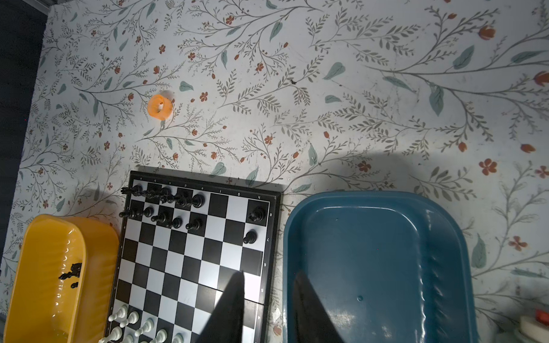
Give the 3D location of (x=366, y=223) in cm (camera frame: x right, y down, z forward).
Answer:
(11.5, 6.1, 25.9)

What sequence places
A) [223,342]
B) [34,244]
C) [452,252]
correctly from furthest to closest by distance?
[34,244] → [452,252] → [223,342]

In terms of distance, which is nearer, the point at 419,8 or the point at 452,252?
the point at 452,252

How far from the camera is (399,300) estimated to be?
24.3 centimetres

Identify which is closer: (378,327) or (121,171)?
(378,327)

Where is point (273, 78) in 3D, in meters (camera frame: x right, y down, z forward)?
(-0.002, -0.136, 0.314)

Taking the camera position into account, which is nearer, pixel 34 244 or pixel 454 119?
pixel 454 119

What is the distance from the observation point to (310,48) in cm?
30.2

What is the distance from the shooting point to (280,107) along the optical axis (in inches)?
12.09

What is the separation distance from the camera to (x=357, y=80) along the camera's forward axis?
0.918 ft

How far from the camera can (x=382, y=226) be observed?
0.831 feet

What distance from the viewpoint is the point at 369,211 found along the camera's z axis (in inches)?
10.17

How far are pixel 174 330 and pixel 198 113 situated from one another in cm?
32.3

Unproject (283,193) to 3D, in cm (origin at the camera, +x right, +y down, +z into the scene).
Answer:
(1.3, 3.0, 29.5)

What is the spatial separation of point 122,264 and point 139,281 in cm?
4.4

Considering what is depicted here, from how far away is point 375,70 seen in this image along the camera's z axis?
27.4 cm

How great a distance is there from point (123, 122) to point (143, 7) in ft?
0.748

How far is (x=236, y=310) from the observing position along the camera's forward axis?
0.234 ft

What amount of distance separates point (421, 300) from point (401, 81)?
24.8 centimetres

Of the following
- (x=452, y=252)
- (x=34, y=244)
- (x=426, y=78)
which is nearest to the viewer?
(x=452, y=252)

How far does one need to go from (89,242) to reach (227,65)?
347 mm

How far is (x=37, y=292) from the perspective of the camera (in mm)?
371

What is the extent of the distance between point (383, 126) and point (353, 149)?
0.151ft
